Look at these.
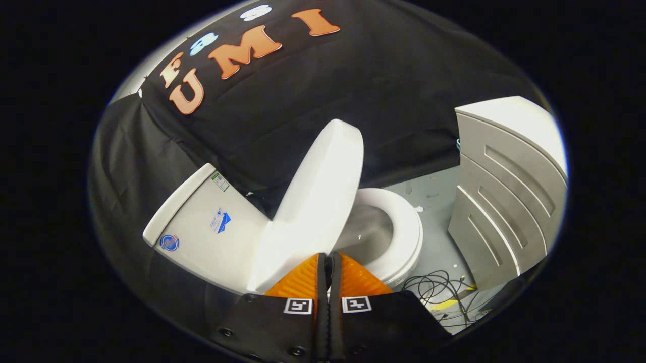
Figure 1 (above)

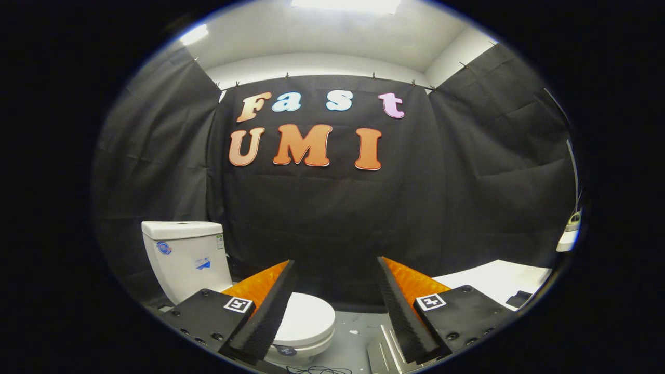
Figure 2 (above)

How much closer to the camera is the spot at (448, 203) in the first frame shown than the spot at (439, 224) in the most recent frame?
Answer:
24.5 centimetres
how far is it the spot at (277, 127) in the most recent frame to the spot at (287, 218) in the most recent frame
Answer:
about 81.2 centimetres
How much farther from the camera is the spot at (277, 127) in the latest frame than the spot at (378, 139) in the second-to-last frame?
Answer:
23.8 centimetres
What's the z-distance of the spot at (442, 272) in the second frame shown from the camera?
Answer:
about 94.4 centimetres
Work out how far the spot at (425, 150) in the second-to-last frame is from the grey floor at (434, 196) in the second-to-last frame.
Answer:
about 37.9 centimetres
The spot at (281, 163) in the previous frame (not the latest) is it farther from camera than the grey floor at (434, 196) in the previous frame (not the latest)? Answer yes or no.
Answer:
yes
